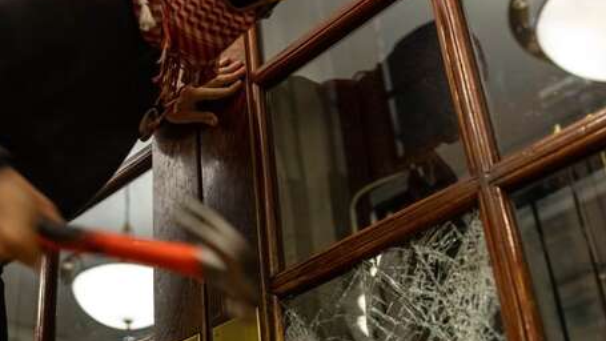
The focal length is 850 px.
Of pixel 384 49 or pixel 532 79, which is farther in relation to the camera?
pixel 384 49

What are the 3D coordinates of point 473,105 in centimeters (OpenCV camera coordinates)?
(18, -7, 88)

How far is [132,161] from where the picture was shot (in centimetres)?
137

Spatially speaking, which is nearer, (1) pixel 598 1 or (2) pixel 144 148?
(1) pixel 598 1

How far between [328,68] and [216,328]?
0.37 metres

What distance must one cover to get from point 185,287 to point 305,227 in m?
0.18

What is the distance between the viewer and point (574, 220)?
790 millimetres

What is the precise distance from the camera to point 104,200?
1.46 metres

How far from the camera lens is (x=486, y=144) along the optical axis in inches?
33.5

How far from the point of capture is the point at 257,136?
112cm

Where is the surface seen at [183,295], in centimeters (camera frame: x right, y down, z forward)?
(-16, 16, 110)

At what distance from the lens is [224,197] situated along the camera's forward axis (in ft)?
3.65

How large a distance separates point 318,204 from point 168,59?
0.87 ft

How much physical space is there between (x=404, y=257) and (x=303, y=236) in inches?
6.9

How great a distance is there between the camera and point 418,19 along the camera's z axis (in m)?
1.02

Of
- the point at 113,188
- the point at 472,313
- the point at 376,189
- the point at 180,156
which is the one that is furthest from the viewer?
the point at 113,188

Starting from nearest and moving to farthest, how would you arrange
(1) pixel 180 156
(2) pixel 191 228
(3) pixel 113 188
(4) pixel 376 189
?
(2) pixel 191 228 → (4) pixel 376 189 → (1) pixel 180 156 → (3) pixel 113 188

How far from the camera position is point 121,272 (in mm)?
1365

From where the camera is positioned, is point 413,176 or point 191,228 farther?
point 413,176

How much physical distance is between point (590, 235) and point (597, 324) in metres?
0.08

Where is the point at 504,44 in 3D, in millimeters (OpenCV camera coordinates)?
(216, -135, 918)

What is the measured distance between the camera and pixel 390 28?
3.46ft

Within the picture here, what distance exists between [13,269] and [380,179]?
87 centimetres
